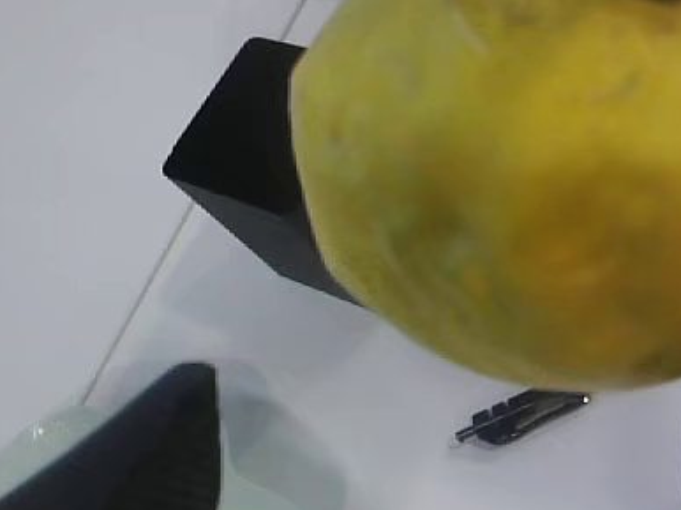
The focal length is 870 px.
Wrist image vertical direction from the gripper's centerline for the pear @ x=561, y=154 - up
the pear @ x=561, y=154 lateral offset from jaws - right by 1 centimetre
